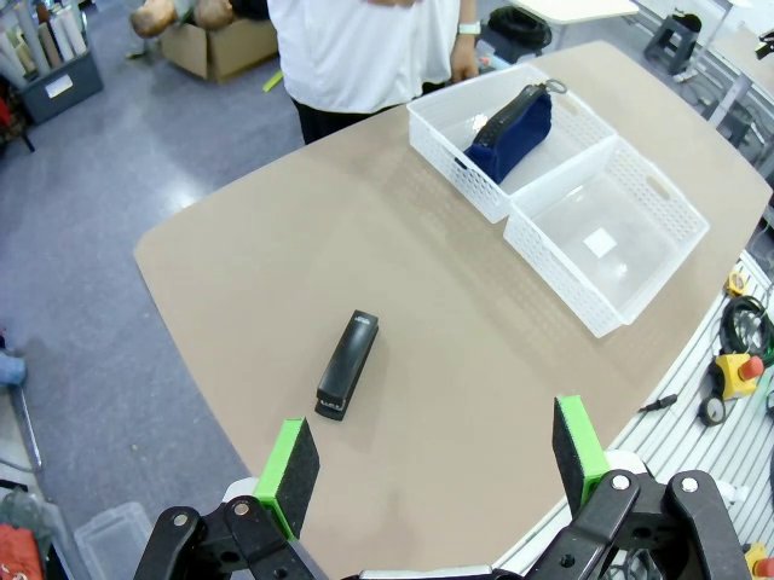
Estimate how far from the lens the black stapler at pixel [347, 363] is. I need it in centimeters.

Roughly 44.6 centimeters from the viewpoint.

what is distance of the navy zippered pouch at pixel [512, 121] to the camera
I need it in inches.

22.6 inches from the camera.

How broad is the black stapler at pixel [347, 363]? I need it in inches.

Approximately 1.4 inches.

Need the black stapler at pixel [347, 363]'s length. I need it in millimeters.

122 millimeters, roughly.

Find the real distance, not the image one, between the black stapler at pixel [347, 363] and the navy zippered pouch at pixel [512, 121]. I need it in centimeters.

40.5 centimeters

